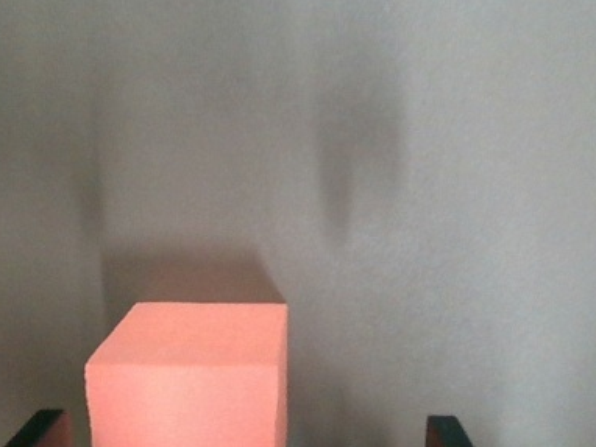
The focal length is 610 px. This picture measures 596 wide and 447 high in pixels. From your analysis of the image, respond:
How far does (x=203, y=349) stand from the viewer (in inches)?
7.81

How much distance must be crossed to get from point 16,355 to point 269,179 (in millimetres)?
130

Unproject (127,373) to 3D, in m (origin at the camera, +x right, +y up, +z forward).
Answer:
(-0.052, -0.046, 0.184)

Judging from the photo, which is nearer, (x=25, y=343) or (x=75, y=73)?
(x=75, y=73)

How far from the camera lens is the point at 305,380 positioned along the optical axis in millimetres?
252

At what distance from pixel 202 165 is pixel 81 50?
0.062m

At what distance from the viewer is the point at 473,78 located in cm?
22.6

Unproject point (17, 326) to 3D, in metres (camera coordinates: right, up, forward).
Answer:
(-0.116, -0.043, 0.247)

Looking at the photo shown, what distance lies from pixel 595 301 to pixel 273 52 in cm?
16.1

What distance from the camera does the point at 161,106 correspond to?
0.229 meters

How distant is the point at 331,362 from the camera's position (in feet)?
0.820

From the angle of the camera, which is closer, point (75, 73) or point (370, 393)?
point (75, 73)

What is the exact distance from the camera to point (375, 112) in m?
0.229

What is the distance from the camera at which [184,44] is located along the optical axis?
0.224 m

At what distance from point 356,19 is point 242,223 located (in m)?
0.088

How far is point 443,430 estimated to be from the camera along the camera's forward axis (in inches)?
5.55
